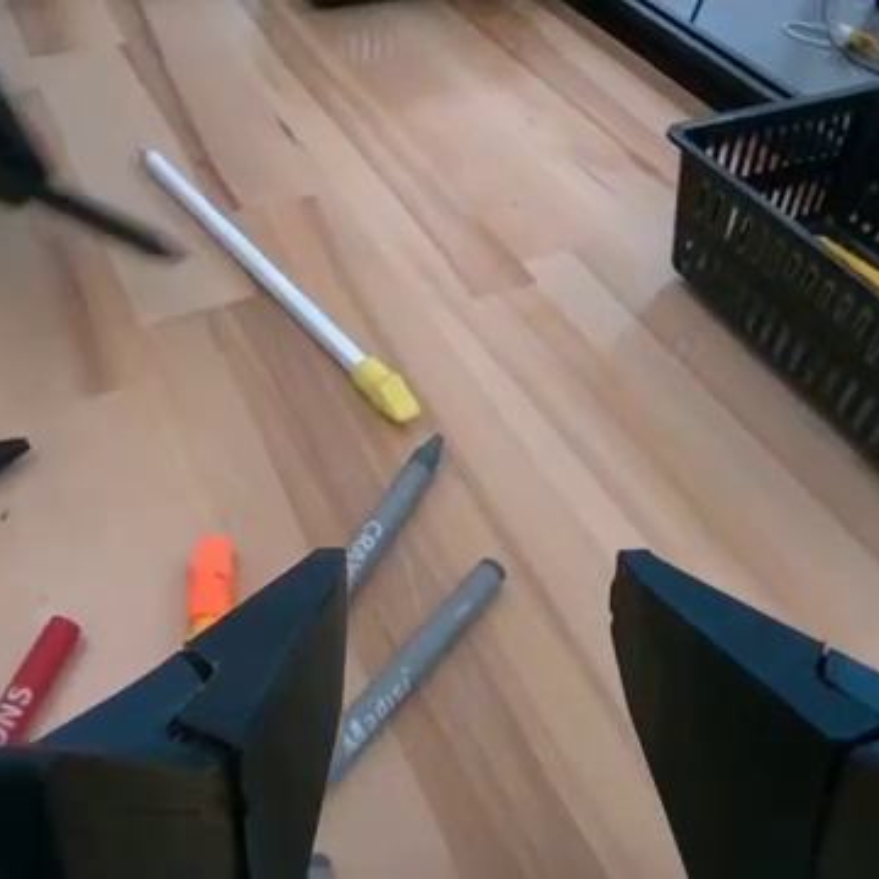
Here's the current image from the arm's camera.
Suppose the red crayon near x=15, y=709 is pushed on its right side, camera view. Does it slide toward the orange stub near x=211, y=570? No
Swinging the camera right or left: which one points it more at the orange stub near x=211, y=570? Left
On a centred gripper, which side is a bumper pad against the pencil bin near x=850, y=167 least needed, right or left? Left
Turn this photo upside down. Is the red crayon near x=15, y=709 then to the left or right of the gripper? Right
